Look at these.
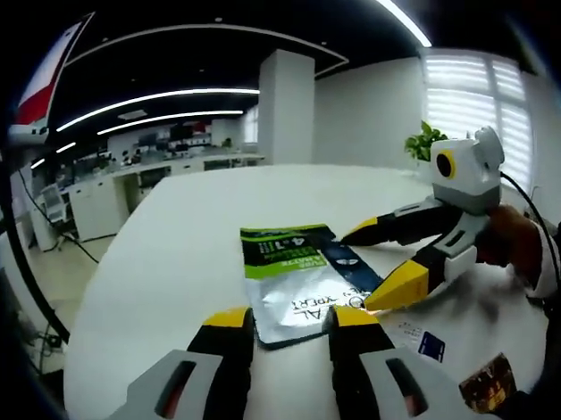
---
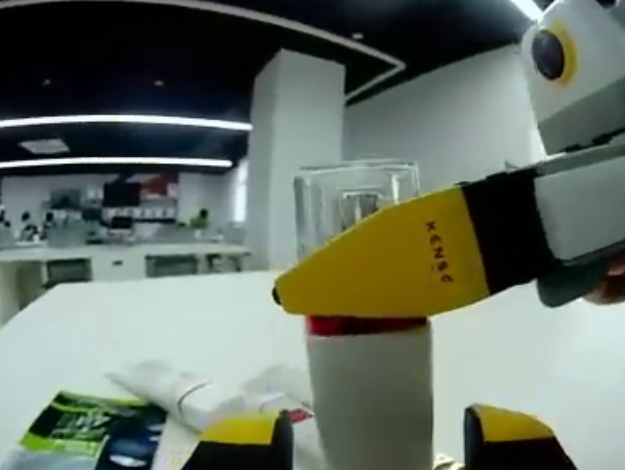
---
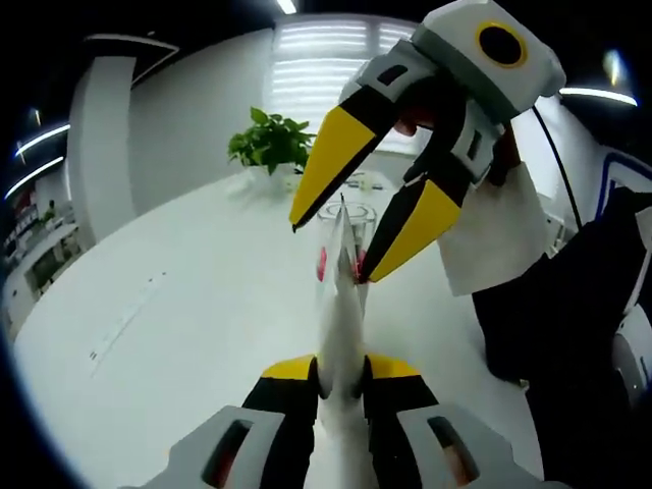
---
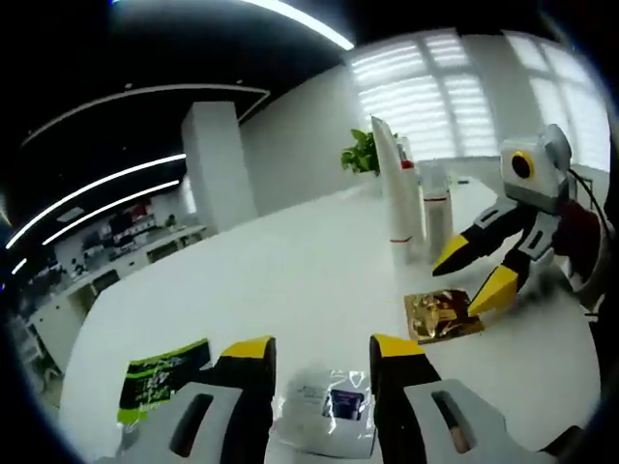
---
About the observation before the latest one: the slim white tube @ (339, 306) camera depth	7.7 centimetres
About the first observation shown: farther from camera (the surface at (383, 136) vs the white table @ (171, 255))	the surface at (383, 136)
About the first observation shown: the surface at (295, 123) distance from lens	268.4 centimetres
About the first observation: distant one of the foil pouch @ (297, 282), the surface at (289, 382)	the foil pouch @ (297, 282)
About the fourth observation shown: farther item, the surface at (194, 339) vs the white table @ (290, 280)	the white table @ (290, 280)
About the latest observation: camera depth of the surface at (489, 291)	10.7 centimetres
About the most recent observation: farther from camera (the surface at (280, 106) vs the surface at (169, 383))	the surface at (280, 106)
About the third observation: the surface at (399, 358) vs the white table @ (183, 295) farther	the white table @ (183, 295)
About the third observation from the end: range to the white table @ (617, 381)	21.9 centimetres
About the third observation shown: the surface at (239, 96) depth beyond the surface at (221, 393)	153.2 centimetres
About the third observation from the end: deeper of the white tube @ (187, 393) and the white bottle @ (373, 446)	the white tube
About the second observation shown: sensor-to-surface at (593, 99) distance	8.8 centimetres
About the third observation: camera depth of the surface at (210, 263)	37.4 centimetres
